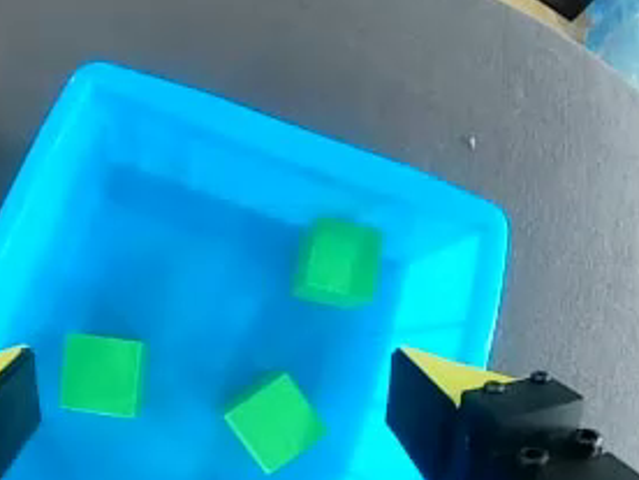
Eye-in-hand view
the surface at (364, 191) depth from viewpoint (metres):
0.17
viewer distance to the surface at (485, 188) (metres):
0.26
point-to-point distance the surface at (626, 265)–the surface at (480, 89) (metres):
0.15
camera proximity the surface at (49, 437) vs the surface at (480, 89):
surface at (49, 437)
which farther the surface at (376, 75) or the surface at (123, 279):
surface at (376, 75)
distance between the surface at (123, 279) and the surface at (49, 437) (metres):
0.08
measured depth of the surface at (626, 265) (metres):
0.28
